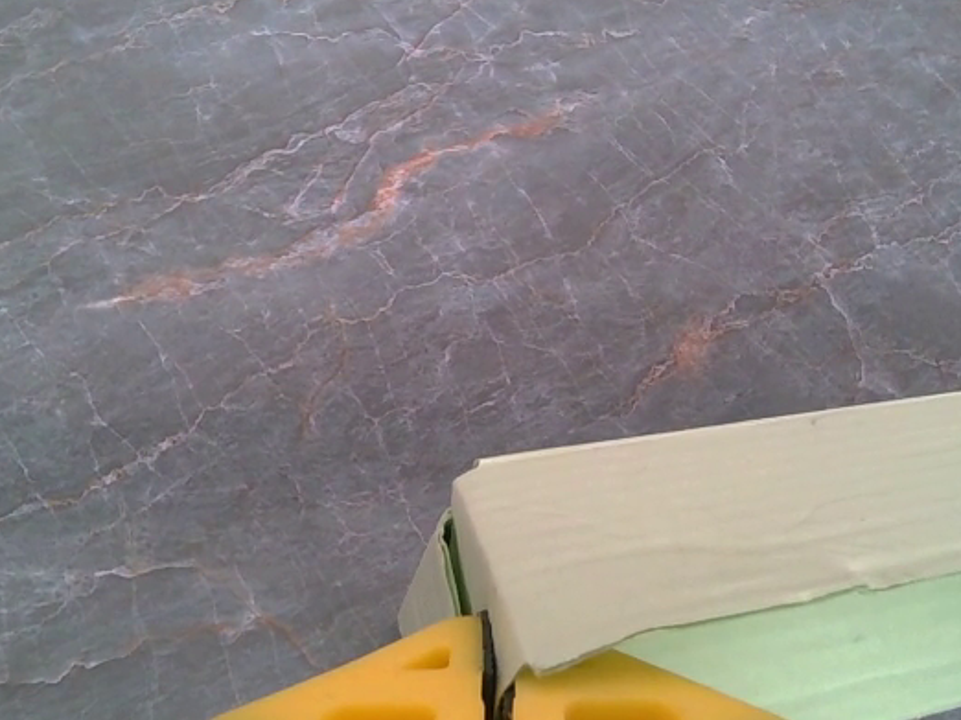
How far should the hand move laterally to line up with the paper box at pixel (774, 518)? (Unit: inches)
1.4 right
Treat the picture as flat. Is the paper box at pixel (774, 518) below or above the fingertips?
above
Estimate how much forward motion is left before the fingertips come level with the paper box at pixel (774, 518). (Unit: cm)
0.9
